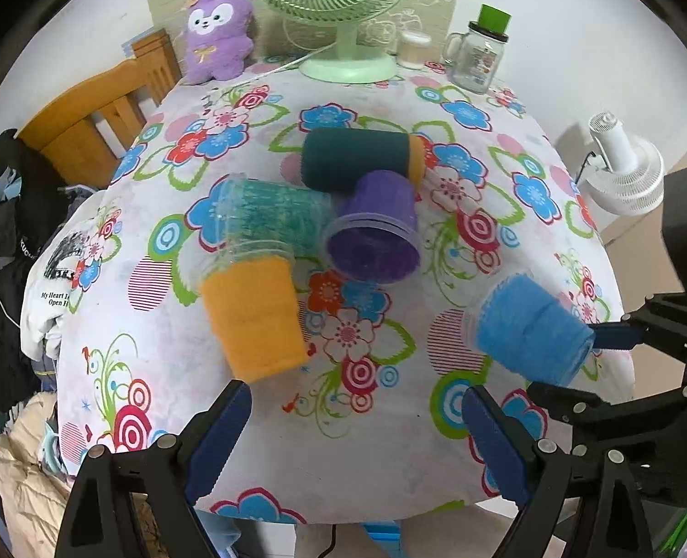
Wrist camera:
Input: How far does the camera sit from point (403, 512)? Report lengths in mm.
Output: 158
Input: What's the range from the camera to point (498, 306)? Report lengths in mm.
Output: 159
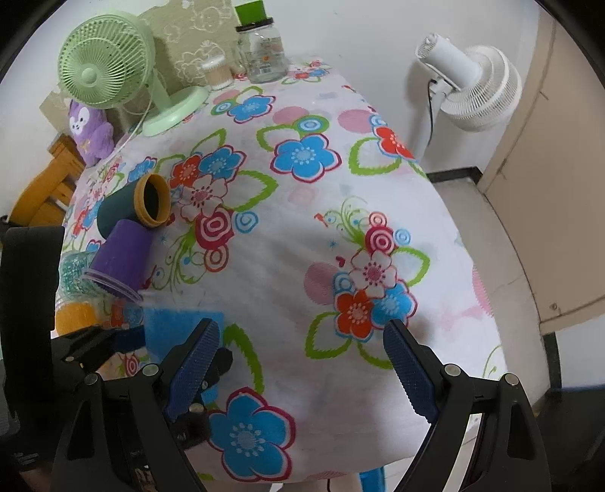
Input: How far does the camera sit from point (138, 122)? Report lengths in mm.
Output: 436
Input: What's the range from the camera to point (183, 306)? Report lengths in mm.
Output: 205
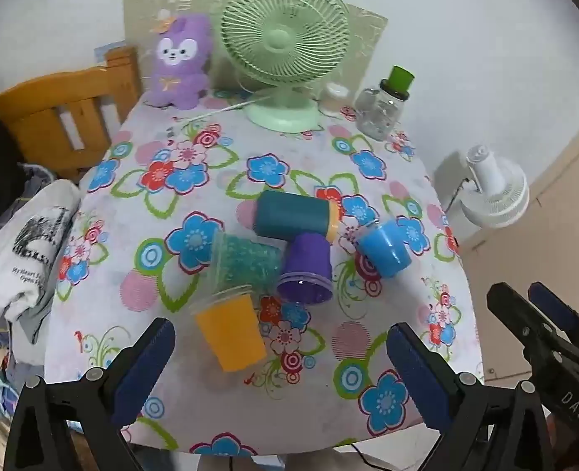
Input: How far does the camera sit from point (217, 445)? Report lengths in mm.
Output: 214
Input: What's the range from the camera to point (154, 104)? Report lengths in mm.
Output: 475
